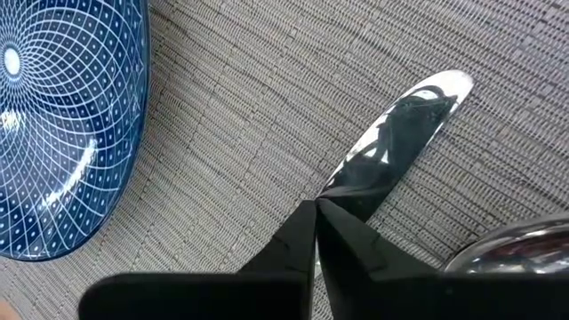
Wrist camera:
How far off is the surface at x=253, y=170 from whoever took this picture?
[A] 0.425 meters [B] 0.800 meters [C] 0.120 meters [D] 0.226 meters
[C]
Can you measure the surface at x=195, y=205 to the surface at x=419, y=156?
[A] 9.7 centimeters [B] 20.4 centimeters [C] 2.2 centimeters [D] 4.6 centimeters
[A]
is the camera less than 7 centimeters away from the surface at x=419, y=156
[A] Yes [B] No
[B]
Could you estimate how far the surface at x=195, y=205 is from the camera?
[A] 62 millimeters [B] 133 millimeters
[B]
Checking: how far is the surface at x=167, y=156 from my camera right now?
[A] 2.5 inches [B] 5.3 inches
[B]
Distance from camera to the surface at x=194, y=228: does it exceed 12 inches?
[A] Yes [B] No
[B]
